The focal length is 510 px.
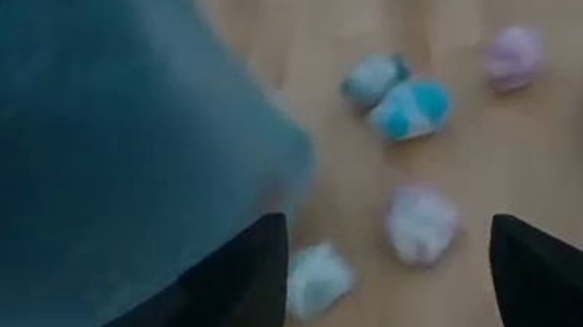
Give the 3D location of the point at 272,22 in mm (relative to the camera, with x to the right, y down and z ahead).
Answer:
(-19, -150, 542)

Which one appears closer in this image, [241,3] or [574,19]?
[574,19]

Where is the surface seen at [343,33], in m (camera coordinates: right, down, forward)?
(0.052, -0.127, 0.495)

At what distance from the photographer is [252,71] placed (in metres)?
0.507

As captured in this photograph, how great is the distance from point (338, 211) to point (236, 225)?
11.4cm

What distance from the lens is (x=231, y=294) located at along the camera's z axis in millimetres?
72

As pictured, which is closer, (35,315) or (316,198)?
(35,315)

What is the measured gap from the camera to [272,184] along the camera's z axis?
33.0 cm

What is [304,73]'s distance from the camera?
481mm

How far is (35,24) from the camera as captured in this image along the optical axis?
20.3 centimetres

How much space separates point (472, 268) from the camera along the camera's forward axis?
33.2cm

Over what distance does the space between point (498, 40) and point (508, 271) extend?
348 millimetres

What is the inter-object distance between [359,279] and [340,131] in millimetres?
131

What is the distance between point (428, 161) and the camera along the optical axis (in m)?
0.385

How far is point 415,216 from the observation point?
1.089ft

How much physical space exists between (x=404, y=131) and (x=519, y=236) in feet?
0.964

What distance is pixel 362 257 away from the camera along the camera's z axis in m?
0.363

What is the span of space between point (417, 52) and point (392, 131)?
11.2 centimetres

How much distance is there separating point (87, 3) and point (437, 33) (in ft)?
1.067

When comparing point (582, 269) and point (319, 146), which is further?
point (319, 146)

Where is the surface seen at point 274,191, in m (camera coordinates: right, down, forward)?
(-0.010, 0.018, 0.335)

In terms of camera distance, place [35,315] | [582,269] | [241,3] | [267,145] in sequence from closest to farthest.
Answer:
[582,269] → [35,315] → [267,145] → [241,3]

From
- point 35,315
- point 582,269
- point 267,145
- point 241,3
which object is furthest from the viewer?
point 241,3
